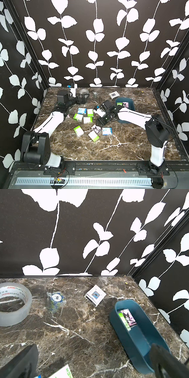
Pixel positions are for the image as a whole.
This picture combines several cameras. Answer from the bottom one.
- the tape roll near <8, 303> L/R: Left
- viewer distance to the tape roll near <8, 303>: 0.32 m
